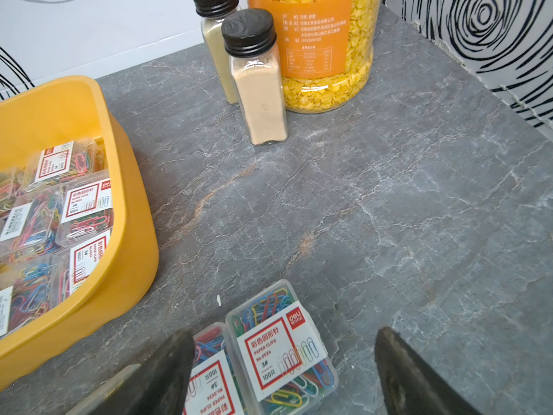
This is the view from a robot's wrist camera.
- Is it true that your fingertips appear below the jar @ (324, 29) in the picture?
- Yes.
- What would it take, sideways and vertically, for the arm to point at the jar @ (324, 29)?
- Right: 3.2 centimeters and up: 12.5 centimeters.
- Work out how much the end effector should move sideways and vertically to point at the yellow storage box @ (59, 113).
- Left: 24.7 centimeters and up: 6.0 centimeters.
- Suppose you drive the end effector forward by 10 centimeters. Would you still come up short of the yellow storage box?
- Yes.
